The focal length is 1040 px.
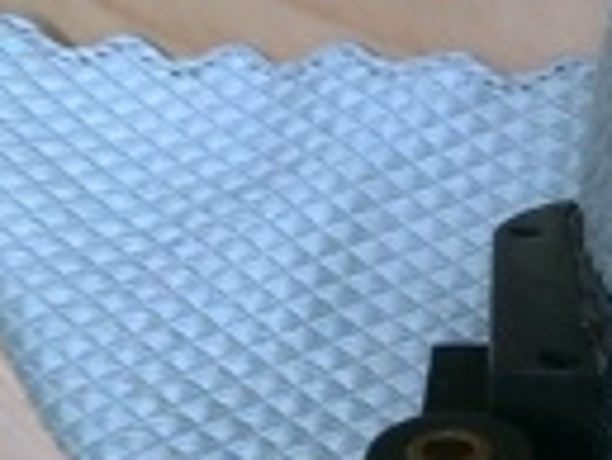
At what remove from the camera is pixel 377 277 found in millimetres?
105

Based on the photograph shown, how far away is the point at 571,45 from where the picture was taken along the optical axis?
0.373 ft

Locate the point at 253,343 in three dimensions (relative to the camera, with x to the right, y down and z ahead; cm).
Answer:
(-0.5, 1.1, 10.6)

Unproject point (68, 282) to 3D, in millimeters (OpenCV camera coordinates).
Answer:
(-23, 5, 112)

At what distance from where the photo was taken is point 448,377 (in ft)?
0.284

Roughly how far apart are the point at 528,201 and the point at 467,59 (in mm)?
18

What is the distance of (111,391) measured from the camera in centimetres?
10.8

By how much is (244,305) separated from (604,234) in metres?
0.037

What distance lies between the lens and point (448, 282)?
10.3 centimetres

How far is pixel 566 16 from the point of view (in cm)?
11.8

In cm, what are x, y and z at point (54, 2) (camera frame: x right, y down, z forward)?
(-3.0, -2.8, 13.8)

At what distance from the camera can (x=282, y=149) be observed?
110mm

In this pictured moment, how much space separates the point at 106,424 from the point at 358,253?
3.0 cm

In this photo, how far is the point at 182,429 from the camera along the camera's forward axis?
105mm

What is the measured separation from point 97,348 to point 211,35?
4.2cm

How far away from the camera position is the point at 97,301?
11.1cm
